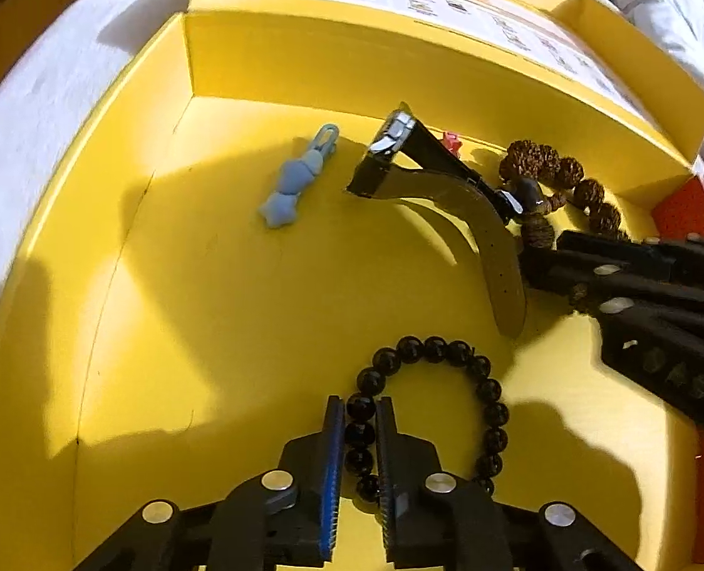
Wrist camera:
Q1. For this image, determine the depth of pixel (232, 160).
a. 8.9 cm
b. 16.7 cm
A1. b. 16.7 cm

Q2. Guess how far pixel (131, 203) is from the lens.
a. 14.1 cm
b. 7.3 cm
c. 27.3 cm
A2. a. 14.1 cm

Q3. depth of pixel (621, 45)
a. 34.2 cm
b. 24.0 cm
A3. b. 24.0 cm

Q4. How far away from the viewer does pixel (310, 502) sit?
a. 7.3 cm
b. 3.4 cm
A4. a. 7.3 cm

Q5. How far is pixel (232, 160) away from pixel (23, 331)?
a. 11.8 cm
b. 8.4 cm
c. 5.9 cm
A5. a. 11.8 cm

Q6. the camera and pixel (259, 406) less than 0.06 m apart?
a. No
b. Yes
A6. a. No

